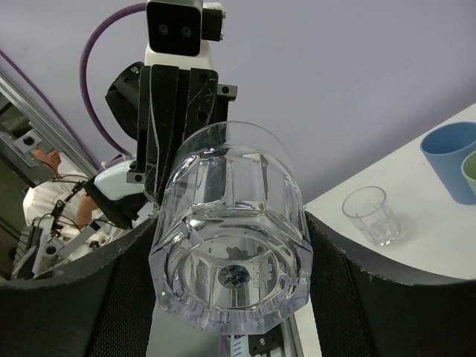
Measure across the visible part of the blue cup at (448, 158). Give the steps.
Real size ≈ 11.5 cm
Edge pixels: (448, 125), (448, 190)
Size in pixels = 190 - 125 = 65 px
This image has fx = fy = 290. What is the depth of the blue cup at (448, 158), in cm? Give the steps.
Distance from the camera = focal length * real size / size in pixels = 290 * 11.5 / 65 = 51.3 cm
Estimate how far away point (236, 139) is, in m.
0.152
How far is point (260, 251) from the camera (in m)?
0.109
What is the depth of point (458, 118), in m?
0.695
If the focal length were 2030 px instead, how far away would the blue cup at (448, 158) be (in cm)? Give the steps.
Distance from the camera = focal length * real size / size in pixels = 2030 * 11.5 / 65 = 359.2 cm
